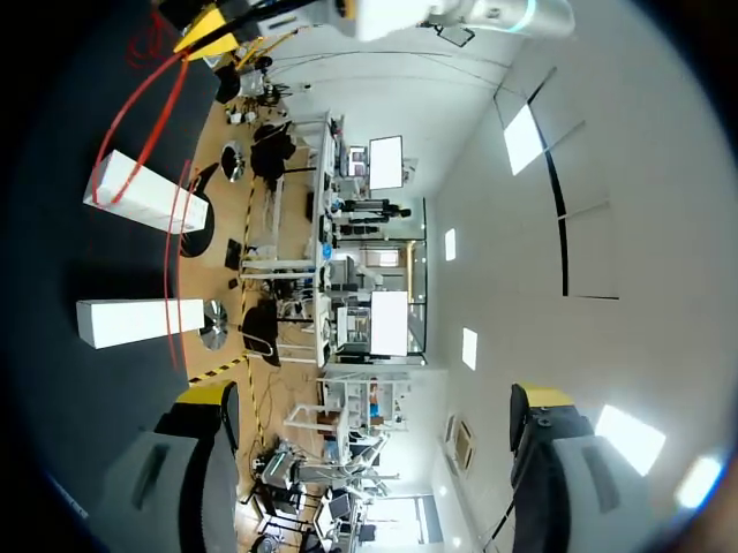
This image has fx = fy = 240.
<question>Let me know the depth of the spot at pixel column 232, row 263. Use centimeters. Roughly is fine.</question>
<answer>178 cm.</answer>
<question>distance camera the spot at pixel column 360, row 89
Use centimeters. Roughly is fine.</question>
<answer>217 cm.</answer>
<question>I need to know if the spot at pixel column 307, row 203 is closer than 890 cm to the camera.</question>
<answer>Yep.</answer>
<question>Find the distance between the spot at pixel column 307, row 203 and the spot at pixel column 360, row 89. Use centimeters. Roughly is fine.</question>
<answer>206 cm.</answer>
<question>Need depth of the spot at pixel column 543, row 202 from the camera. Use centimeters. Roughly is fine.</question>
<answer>163 cm.</answer>
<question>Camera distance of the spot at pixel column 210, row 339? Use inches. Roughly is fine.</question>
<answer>57 in.</answer>
